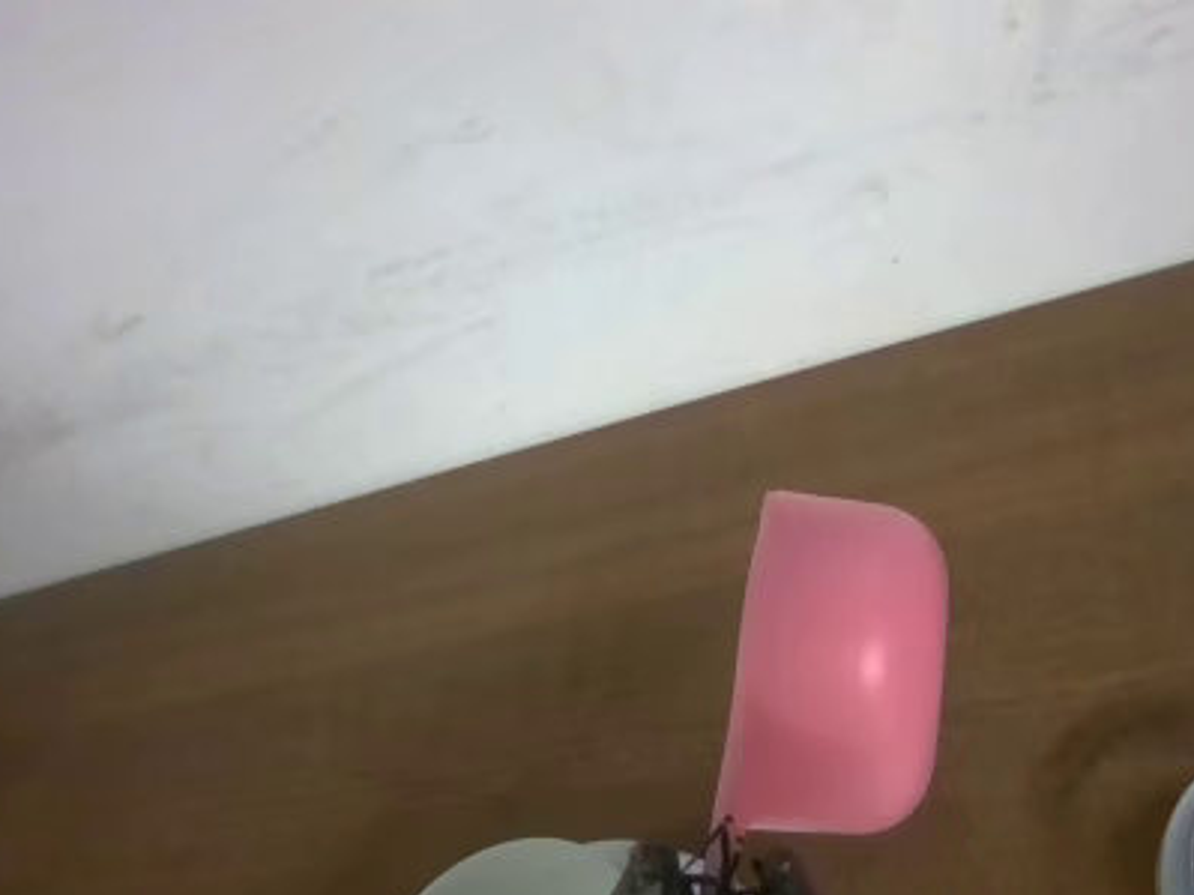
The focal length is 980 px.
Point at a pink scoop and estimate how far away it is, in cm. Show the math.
Location: (842, 630)
Edge pixels: (817, 830), (865, 504)
Apparent size = sqrt((865 - 817)^2 + (830 - 504)^2) = 330 px
Actual size ≈ 3.5 cm
Depth = focal length * actual size / apparent size = 980 * 3.5 / 330 = 10.4 cm
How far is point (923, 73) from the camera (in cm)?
44.9
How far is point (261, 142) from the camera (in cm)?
49.5
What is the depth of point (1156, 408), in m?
0.464
